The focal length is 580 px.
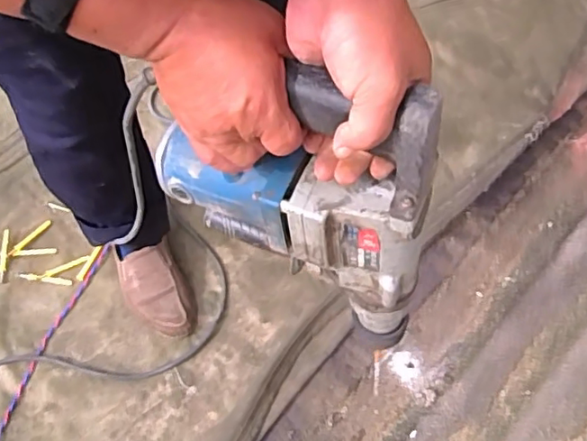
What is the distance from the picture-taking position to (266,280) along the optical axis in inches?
38.37

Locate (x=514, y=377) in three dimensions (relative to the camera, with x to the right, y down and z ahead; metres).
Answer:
(0.310, 0.224, 0.870)

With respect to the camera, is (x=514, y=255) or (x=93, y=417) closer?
(x=93, y=417)

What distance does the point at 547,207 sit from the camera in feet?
3.442

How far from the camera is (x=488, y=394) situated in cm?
86.3

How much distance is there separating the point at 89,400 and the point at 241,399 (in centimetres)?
23.6

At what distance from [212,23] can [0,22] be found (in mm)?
235

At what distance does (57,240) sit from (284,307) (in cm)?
40.5

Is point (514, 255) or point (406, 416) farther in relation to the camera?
point (514, 255)

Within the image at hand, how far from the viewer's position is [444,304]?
37.93 inches

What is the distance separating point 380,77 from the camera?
0.337 m

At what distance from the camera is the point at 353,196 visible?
1.440 ft

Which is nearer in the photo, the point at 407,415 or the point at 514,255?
the point at 407,415

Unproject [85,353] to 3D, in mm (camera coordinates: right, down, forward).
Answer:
(-338, 212, 903)

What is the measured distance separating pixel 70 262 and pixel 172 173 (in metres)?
0.538

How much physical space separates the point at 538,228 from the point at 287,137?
766mm

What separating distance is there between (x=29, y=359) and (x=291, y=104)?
0.716 metres

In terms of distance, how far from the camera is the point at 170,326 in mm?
899

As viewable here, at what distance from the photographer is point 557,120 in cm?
114.5

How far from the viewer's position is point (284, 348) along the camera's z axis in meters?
0.927

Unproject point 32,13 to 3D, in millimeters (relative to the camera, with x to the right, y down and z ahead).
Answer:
(-146, -115, 305)
